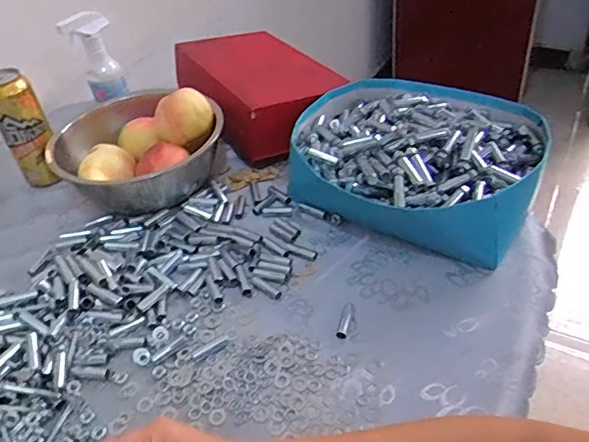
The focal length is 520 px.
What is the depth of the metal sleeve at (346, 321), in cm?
54.0
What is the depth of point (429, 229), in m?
0.62
